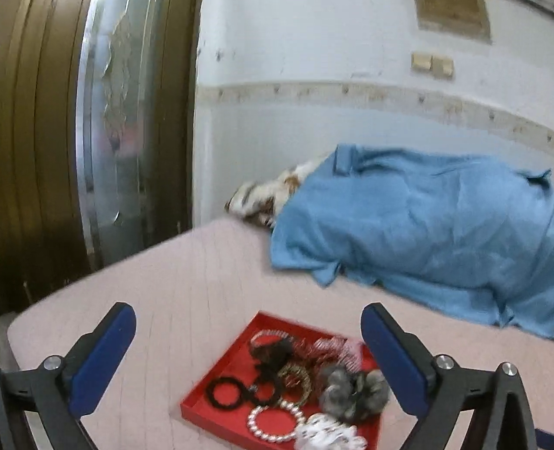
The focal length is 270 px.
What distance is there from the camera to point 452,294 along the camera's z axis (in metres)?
0.562

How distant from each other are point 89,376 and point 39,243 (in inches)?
35.67

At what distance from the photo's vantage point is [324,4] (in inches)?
33.24

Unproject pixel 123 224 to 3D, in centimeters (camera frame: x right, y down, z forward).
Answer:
(-61.8, -0.1, 95.5)

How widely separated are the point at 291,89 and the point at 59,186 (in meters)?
0.962

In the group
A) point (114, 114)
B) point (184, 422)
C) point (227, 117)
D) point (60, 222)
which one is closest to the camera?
point (184, 422)

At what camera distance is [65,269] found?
72.2 centimetres

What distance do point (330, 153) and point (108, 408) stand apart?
961 mm

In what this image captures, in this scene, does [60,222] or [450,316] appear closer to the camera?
[450,316]

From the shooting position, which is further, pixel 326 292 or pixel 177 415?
pixel 326 292

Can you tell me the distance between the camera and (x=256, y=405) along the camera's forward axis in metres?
0.287

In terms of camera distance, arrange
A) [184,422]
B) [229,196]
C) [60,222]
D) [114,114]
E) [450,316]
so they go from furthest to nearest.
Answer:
[229,196] → [114,114] → [60,222] → [450,316] → [184,422]

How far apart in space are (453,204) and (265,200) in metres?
0.585

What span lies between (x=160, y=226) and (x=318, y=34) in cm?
110.6

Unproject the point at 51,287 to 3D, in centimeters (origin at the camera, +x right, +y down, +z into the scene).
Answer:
(-78.7, 22.5, 67.3)

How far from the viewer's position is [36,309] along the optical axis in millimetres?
360

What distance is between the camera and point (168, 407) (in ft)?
0.866

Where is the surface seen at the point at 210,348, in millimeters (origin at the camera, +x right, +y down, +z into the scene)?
(-104, 200, 390)

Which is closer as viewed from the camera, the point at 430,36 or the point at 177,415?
the point at 177,415

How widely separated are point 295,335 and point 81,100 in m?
0.949

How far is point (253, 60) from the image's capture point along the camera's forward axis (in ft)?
3.442

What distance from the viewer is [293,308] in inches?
20.89

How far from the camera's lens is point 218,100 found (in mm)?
1179
